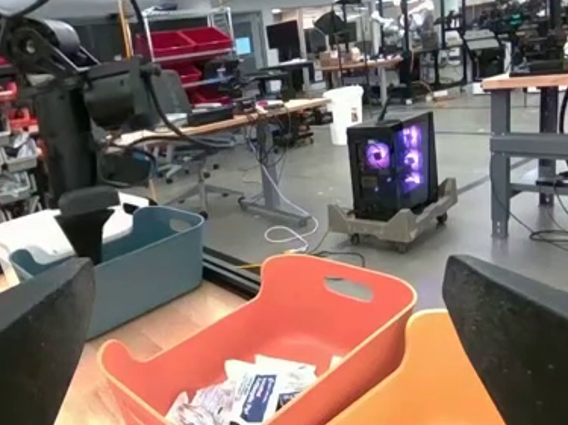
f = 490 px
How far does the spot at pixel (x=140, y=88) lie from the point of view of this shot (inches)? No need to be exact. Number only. 19
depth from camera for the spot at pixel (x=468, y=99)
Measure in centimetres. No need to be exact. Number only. 510
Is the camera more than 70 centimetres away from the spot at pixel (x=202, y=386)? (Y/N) N
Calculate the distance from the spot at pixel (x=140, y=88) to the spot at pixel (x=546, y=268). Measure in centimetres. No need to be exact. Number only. 208
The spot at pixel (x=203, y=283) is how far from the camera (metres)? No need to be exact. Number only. 0.58
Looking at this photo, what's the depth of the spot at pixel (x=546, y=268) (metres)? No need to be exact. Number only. 2.14
